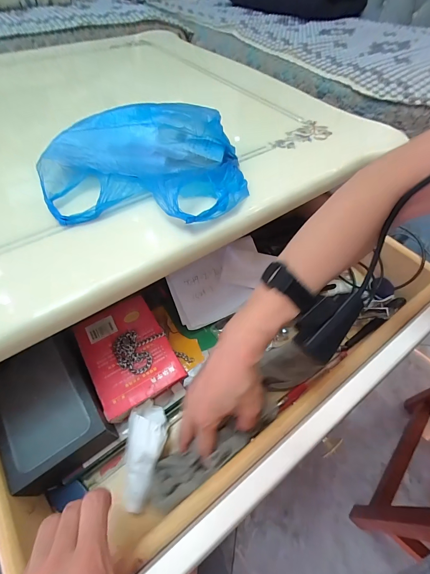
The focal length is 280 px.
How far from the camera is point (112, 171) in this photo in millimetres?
323

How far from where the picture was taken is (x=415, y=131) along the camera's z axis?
2.691ft

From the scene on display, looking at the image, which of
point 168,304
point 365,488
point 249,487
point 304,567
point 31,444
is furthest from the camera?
point 365,488

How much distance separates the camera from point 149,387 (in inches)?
12.70

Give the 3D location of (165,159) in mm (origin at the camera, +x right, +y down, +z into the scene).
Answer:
(-58, -149, 330)

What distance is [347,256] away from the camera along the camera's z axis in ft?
0.80

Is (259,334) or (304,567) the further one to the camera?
(304,567)

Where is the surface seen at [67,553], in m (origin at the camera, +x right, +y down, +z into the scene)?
(-0.089, 0.162, 0.171)

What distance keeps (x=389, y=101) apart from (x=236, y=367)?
0.90m

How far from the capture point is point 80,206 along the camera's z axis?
0.34 m

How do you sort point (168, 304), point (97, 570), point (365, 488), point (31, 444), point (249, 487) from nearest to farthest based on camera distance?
point (97, 570)
point (249, 487)
point (31, 444)
point (168, 304)
point (365, 488)

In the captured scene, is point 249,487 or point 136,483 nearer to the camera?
point 249,487

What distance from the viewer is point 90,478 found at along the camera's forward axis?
31.8cm

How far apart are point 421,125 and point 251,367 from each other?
3.096 feet

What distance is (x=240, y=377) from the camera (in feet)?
0.85

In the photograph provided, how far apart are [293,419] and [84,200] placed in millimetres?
339

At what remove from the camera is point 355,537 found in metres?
0.53

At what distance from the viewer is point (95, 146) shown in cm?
32.7

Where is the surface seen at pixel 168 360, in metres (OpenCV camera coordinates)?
(-0.056, 0.089, 0.341)

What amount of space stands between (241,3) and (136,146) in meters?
1.75

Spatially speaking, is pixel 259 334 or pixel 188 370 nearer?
pixel 259 334

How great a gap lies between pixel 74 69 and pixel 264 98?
72.6 cm

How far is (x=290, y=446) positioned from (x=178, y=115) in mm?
363
